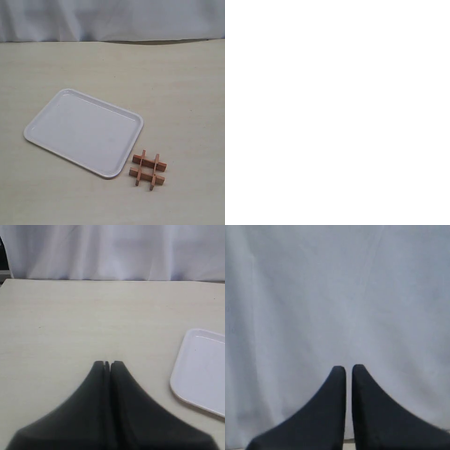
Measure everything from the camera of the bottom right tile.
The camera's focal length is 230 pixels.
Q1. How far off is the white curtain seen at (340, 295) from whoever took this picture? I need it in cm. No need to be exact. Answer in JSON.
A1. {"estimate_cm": 66}

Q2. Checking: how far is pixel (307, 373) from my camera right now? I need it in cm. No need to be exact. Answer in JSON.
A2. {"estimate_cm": 71}

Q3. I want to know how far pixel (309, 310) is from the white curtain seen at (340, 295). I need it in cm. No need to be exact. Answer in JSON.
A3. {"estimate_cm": 10}

